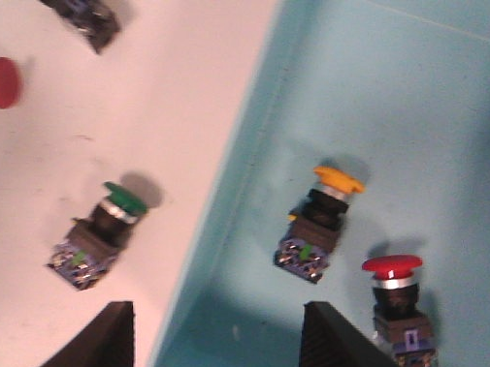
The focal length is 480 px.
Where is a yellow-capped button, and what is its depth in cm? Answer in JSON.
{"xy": [331, 176], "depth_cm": 32.3}
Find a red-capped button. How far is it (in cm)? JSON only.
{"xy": [391, 266], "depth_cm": 30.6}
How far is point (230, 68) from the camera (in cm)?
36.9
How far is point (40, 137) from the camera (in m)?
0.377
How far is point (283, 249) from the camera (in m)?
0.326
